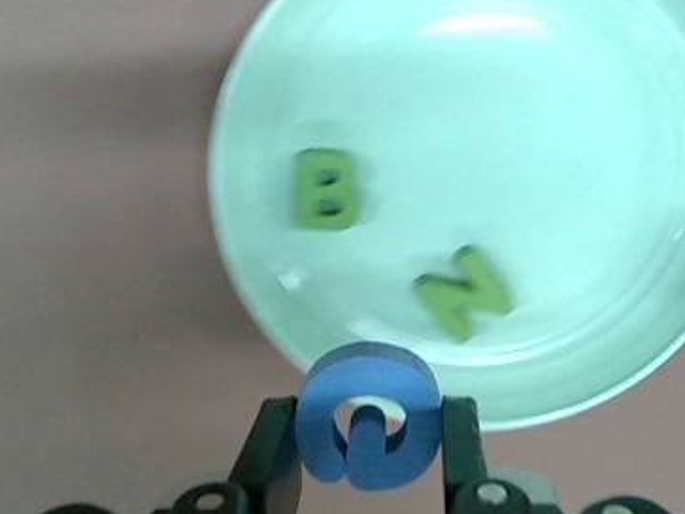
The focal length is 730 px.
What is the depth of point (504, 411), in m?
0.29
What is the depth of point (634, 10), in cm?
26.5
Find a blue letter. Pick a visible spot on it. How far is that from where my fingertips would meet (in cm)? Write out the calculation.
Where the fingertips would meet: at (367, 437), depth: about 16.4 cm
Blue letter: at (367, 418), depth: about 14.9 cm
Forward = object depth - fingertip depth = 14.9 - 16.4 = -1.5 cm
Right of the fingertips: about 0.1 cm
Down from the fingertips: about -0.9 cm
Total distance = sqrt(forward^2 + right^2 + down^2) = sqrt((-1.5)^2 + 0.1^2 + (-0.9)^2) = 1.8 cm
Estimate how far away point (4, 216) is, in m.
0.29
